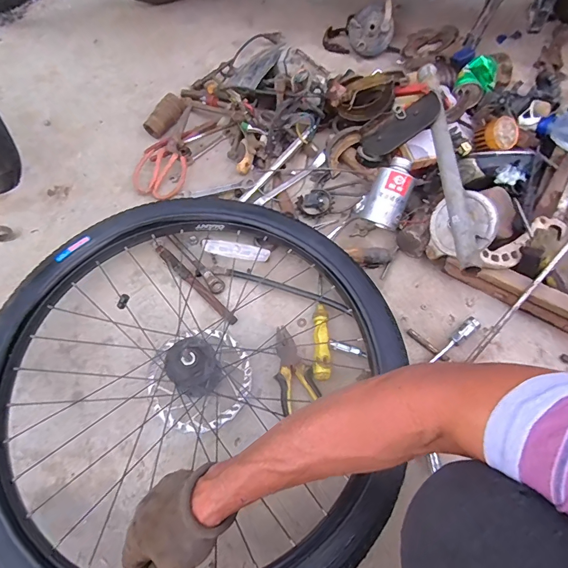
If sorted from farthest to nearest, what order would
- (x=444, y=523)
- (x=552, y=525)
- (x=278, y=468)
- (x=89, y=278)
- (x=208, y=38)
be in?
(x=208, y=38) → (x=89, y=278) → (x=278, y=468) → (x=444, y=523) → (x=552, y=525)

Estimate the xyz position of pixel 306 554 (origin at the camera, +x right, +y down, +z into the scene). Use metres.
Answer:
(0.025, 0.298, 0.419)

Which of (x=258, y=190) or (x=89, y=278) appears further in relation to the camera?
(x=258, y=190)

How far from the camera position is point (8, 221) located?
2.296ft

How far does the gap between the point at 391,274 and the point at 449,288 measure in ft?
0.320

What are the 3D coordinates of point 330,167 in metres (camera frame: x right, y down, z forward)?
(0.087, -0.219, 0.709)

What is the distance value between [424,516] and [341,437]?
9.0 centimetres

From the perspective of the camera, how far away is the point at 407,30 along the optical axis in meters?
0.930

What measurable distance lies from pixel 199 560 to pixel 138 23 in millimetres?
1120

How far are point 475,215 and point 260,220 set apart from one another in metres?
0.328

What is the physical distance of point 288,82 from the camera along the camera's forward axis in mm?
669

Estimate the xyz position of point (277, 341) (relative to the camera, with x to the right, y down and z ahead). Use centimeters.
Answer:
(-1.0, 9.0, 59.4)

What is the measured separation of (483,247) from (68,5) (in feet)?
3.769

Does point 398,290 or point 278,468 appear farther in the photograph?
point 398,290

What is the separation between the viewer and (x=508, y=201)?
613mm

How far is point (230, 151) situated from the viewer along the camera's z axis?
0.733 metres

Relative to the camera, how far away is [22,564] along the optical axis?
399 millimetres

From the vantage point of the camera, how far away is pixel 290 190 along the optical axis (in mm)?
726

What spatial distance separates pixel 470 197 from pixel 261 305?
36.1cm

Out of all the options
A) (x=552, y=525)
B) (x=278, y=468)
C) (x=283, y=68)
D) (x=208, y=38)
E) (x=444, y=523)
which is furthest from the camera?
(x=208, y=38)

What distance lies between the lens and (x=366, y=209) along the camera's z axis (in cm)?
64.6

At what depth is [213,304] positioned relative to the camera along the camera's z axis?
626 mm

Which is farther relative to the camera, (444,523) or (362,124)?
(362,124)
